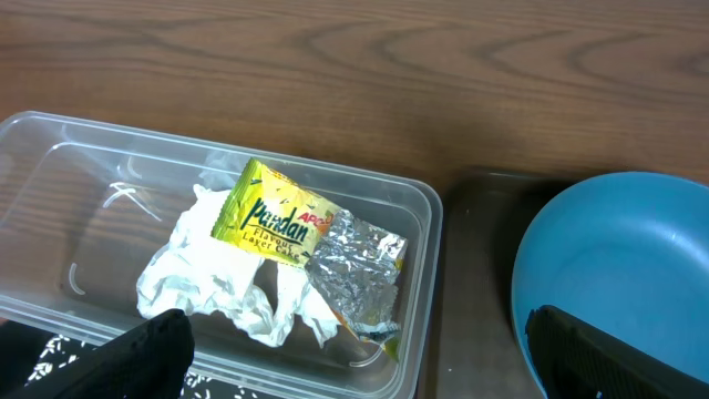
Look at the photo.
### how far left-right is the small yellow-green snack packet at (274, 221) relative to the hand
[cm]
left by 5.5 cm

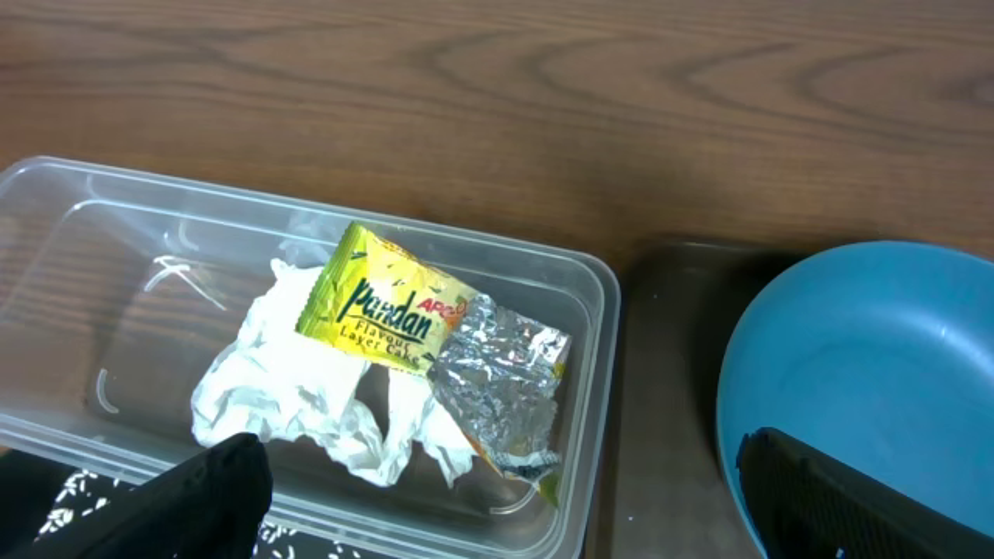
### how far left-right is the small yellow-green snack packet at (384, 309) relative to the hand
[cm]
left by 5.5 cm

